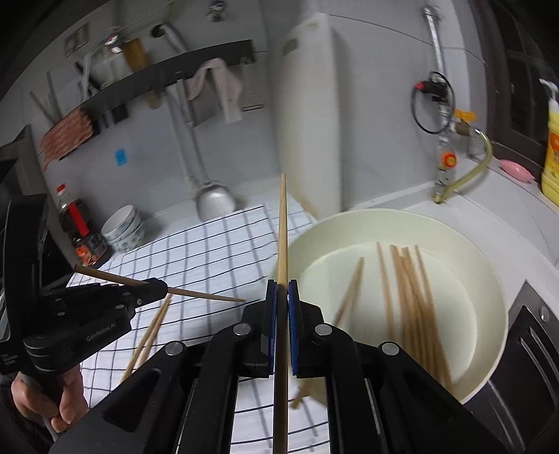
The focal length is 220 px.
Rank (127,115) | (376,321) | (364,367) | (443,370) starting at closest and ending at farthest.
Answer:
(364,367) → (443,370) → (376,321) → (127,115)

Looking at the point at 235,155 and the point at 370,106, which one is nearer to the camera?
the point at 370,106

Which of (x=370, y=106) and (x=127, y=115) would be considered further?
(x=127, y=115)

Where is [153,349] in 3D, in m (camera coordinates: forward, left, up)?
(0.252, 0.194, -0.169)

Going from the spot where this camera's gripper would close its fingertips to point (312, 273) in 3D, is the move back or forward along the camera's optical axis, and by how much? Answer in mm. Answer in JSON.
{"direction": "forward", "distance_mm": 177}

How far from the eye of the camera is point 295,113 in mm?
376

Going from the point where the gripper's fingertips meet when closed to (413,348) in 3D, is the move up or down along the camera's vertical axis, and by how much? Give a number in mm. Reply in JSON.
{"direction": "down", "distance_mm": 86}

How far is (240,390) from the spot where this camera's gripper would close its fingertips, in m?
0.17

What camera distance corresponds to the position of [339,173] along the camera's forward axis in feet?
1.09

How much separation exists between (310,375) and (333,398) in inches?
0.83

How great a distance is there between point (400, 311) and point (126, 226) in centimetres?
57.5

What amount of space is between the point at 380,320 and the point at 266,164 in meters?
0.49

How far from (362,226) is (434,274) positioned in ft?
0.45

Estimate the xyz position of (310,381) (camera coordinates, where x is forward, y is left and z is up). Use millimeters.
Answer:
(189, -31, -150)

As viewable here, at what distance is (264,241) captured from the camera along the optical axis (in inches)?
16.70

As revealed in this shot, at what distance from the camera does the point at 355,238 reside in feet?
1.08

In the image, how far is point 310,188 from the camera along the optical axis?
0.43 m

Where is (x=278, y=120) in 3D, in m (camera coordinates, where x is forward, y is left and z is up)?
(0.473, 0.005, 0.290)

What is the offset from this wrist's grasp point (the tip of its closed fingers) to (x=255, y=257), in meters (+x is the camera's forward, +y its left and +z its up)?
(0.255, 0.046, 0.002)

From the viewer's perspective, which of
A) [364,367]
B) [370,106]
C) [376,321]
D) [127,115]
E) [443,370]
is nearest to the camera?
[364,367]

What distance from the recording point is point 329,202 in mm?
383

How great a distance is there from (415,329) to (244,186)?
21.01 inches

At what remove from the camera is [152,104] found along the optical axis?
38.6 cm

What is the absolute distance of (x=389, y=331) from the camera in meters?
0.21

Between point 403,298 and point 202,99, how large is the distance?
21.41 inches

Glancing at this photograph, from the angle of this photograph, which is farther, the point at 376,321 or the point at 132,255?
the point at 132,255

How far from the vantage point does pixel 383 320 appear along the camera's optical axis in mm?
226
